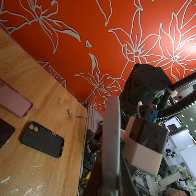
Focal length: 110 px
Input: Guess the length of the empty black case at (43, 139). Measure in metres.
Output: I make the empty black case at (43, 139) about 0.149 metres.
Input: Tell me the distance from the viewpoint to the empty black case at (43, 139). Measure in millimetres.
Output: Looks like 385 millimetres.
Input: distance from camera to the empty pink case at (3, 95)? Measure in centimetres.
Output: That's 35.0 centimetres.
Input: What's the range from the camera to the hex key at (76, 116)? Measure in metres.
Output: Looks like 0.609 metres.
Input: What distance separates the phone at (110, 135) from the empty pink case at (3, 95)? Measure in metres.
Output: ~0.438 metres
